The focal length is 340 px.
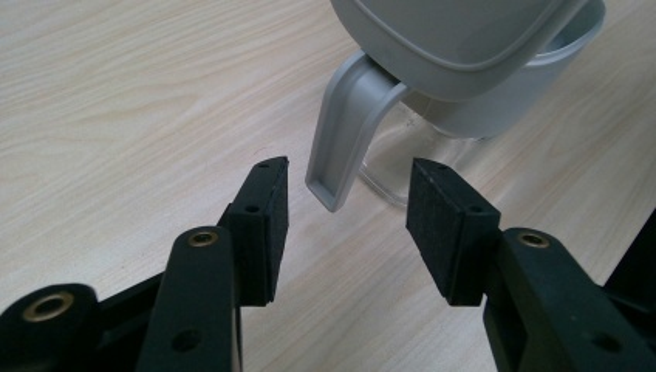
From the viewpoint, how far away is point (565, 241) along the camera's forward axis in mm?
193

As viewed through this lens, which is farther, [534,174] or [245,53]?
[245,53]

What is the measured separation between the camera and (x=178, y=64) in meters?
0.227

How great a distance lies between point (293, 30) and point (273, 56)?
35 mm

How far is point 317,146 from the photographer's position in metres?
0.139

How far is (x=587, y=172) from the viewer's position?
0.221m

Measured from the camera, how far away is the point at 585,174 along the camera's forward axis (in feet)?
0.723

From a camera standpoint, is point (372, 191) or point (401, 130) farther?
point (401, 130)

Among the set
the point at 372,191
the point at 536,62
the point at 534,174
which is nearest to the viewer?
the point at 536,62

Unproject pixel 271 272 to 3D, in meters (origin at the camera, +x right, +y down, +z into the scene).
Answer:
(-0.014, 0.022, 0.085)

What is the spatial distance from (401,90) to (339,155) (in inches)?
1.50

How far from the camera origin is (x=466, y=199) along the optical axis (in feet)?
0.275

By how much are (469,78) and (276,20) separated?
0.708 ft

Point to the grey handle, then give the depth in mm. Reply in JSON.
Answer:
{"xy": [345, 132], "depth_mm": 126}

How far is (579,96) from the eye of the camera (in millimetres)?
260

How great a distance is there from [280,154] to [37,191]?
12.6 cm

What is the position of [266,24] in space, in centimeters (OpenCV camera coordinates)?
(-4.7, -12.6, 25.9)

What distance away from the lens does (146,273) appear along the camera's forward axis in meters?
0.157
